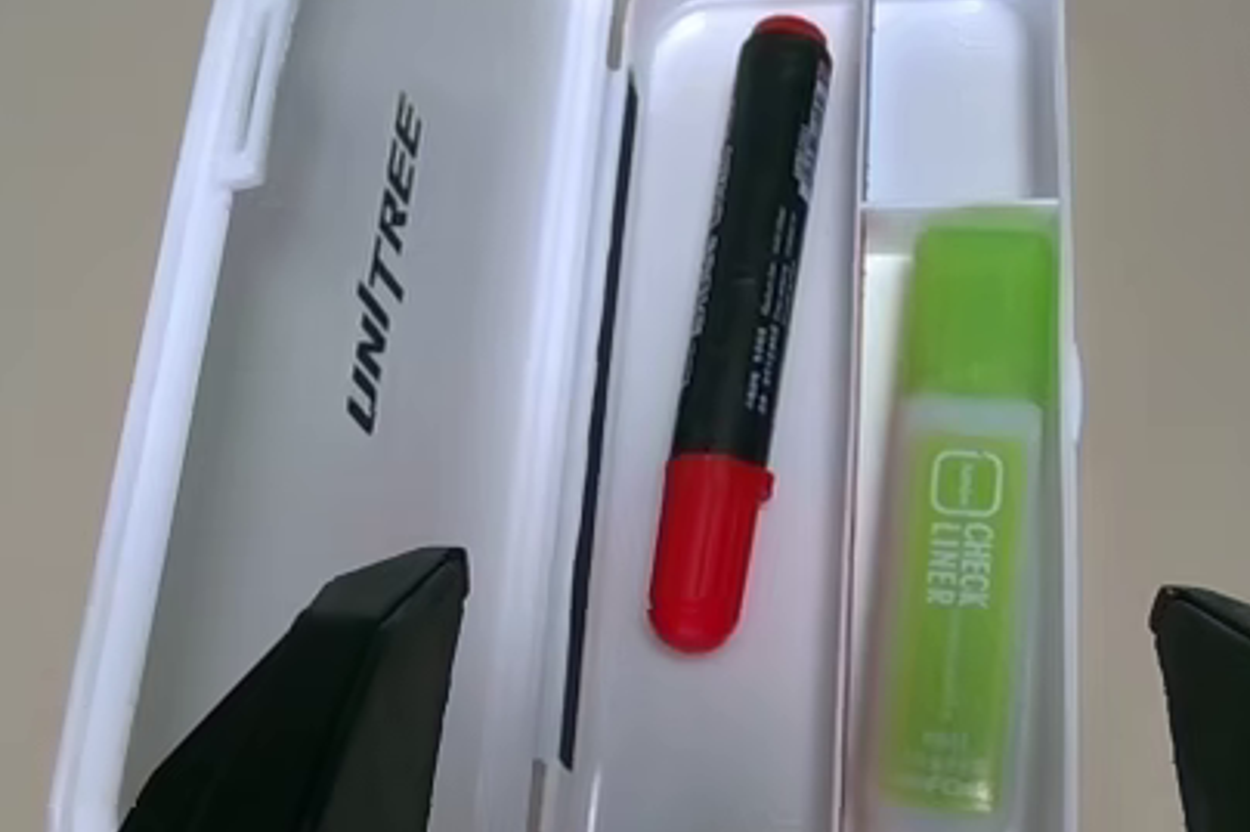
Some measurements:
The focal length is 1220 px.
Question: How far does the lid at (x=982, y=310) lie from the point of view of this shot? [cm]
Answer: 22 cm.

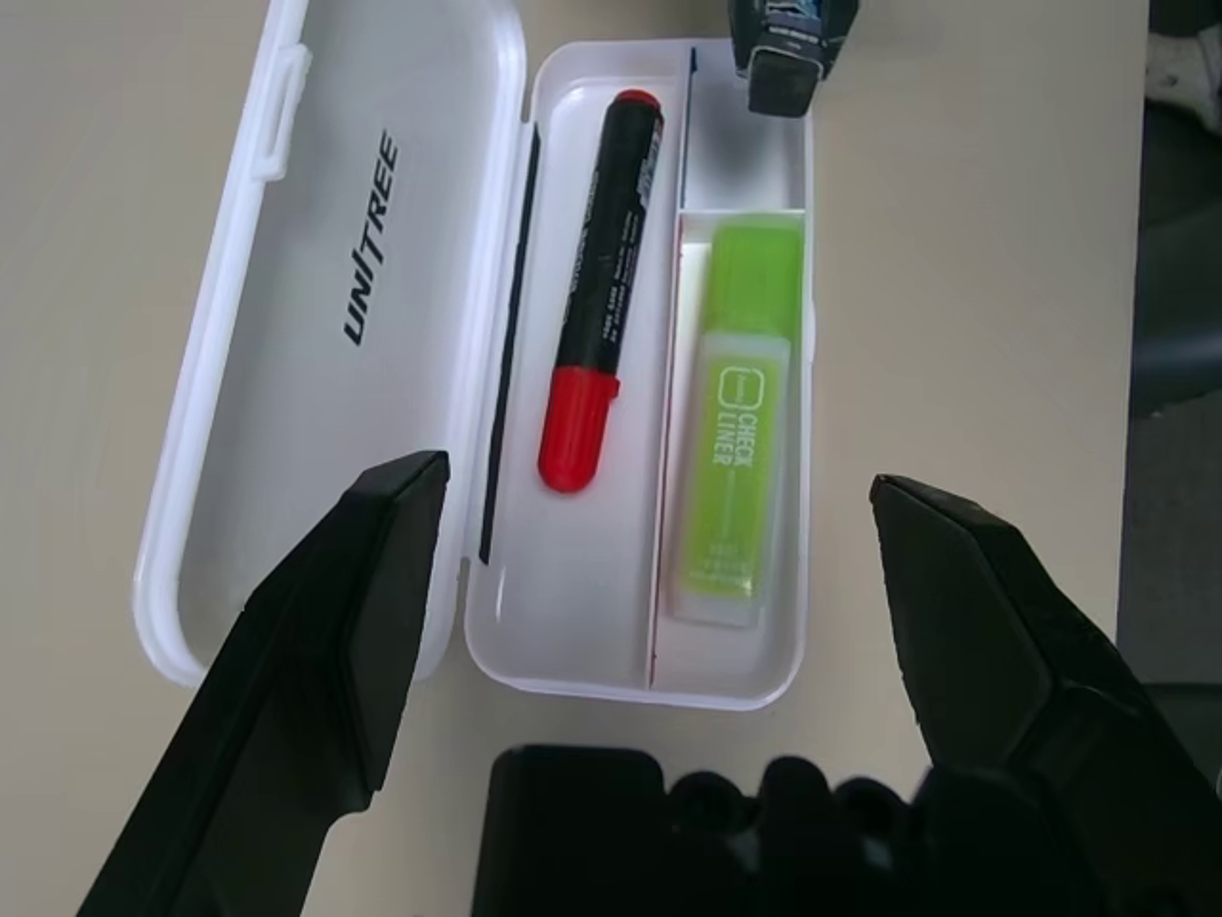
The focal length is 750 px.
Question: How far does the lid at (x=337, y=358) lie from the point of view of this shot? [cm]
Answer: 16 cm.

